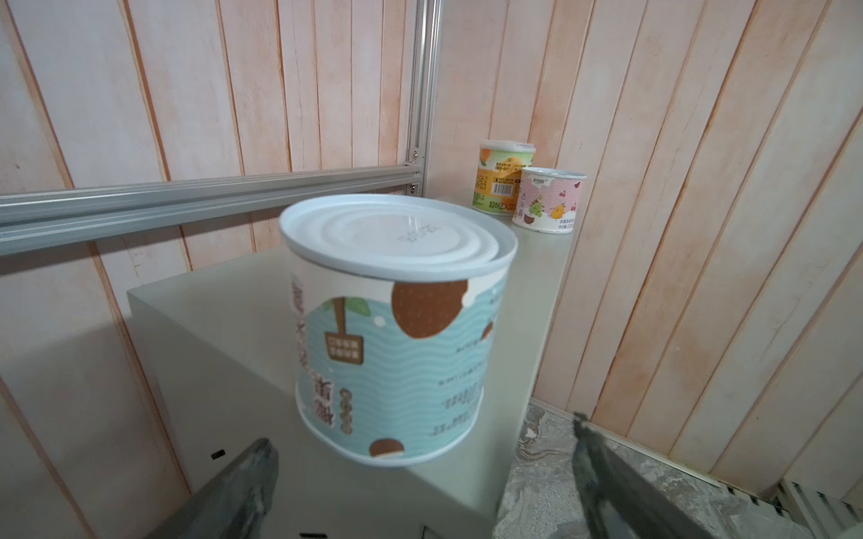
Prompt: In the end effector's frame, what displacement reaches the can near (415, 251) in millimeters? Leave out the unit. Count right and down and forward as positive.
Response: -1, -56, +17

